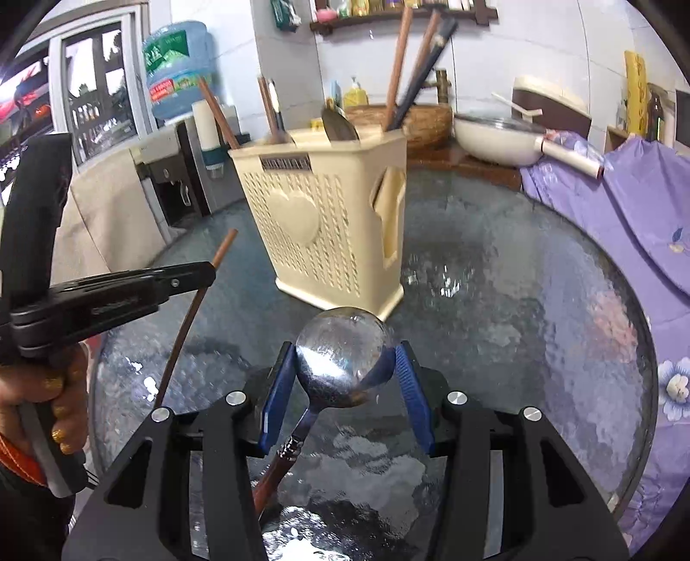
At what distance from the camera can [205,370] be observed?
0.714ft

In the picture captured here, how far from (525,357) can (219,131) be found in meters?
0.924

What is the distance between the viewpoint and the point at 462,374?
0.612ft

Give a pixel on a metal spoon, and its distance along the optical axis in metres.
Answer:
(340, 358), 0.110 metres

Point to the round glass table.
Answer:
(538, 327)

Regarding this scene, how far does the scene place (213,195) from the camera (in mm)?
847

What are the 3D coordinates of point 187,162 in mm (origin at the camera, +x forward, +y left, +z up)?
(706, 521, 385)

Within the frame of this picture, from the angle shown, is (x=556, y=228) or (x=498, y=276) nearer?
(x=498, y=276)

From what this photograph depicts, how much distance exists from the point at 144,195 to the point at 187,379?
3.427 ft

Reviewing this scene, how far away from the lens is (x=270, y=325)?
0.256 metres

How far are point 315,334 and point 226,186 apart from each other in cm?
95.7

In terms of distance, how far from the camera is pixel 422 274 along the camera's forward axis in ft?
0.941

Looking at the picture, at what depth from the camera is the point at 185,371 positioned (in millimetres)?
217

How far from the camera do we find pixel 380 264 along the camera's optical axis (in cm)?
20.5

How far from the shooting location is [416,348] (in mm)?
214

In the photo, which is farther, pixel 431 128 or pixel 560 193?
pixel 431 128

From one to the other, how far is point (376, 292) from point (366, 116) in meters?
0.635

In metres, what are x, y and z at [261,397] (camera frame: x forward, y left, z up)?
(0.078, 0.027, -0.039)

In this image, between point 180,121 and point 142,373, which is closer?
point 142,373
